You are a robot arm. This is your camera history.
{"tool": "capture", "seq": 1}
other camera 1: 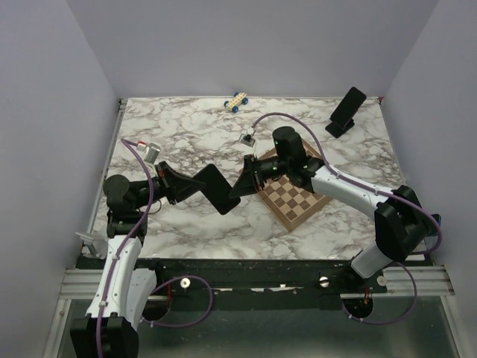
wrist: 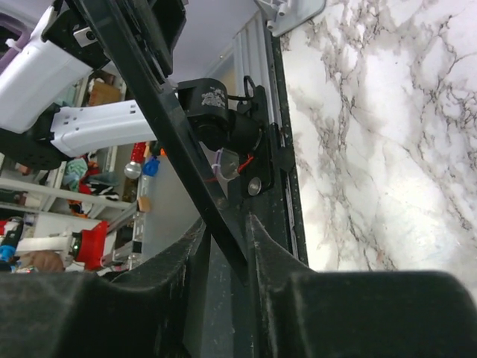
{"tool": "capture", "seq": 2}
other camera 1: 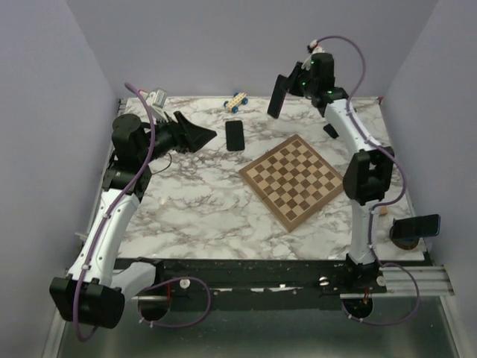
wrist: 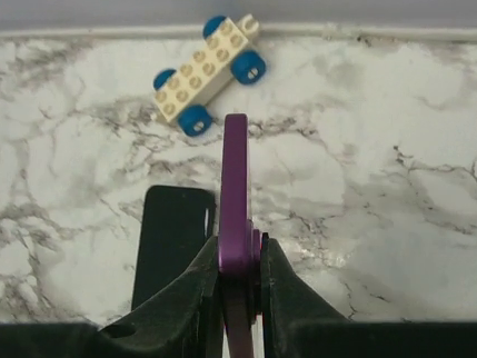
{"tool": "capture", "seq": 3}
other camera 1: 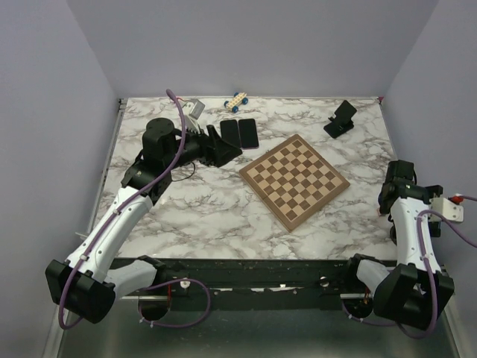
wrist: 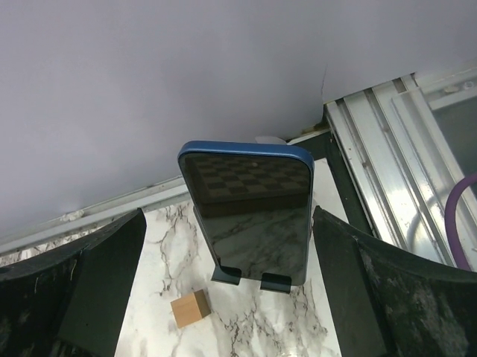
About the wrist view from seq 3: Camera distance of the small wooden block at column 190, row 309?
around 26.4 cm
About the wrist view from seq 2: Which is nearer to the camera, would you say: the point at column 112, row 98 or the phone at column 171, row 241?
the phone at column 171, row 241
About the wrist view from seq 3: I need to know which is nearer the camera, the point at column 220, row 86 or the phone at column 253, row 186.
the phone at column 253, row 186
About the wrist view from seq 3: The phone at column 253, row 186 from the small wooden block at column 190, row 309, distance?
around 16.7 cm
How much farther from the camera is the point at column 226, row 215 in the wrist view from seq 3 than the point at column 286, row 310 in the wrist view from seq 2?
9.7 cm
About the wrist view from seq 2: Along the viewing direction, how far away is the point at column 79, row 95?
around 47.4 cm
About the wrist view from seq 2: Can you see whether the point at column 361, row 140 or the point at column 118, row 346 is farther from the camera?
the point at column 361, row 140
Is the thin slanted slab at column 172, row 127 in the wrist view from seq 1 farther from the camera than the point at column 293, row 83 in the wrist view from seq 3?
no
